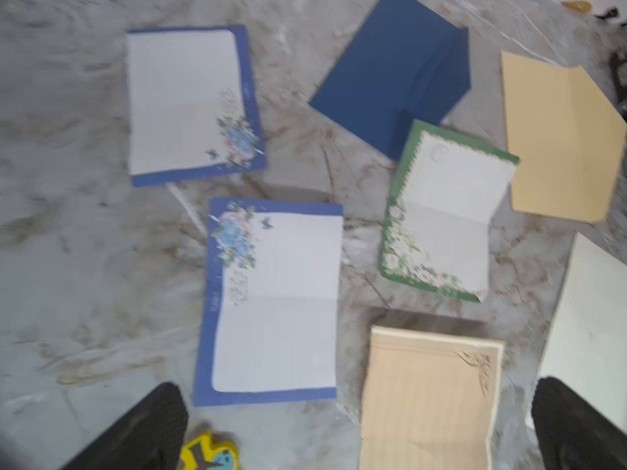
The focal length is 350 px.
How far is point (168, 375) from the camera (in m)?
0.296
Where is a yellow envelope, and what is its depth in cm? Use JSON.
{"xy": [567, 130], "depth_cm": 47.7}
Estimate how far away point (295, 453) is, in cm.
30.1
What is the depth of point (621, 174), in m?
0.479
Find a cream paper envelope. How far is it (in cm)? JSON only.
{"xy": [430, 398], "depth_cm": 34.1}
